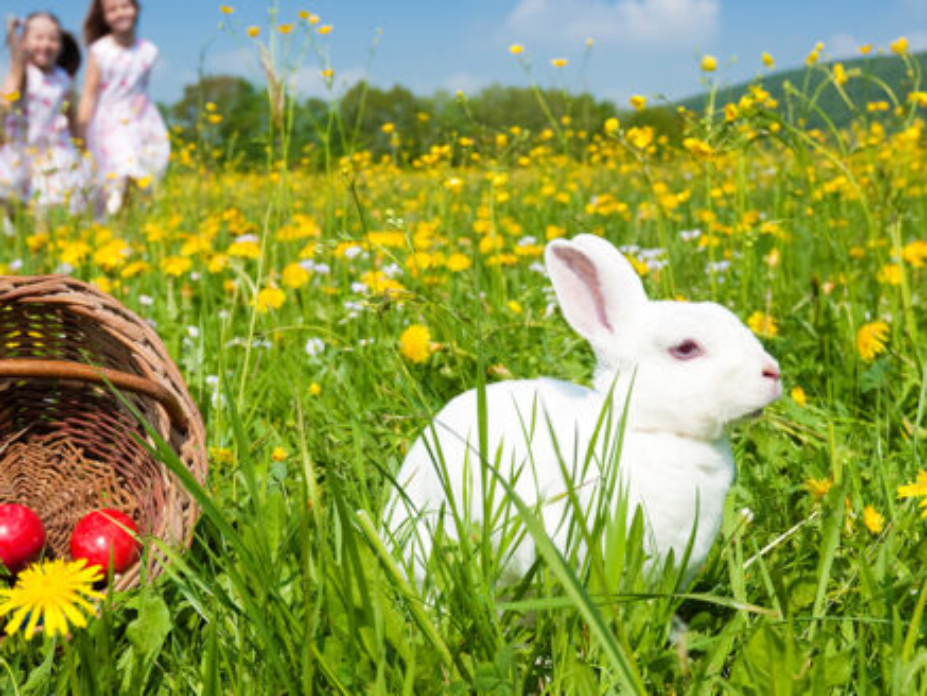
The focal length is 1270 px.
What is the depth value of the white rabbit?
About 29.6in from the camera.

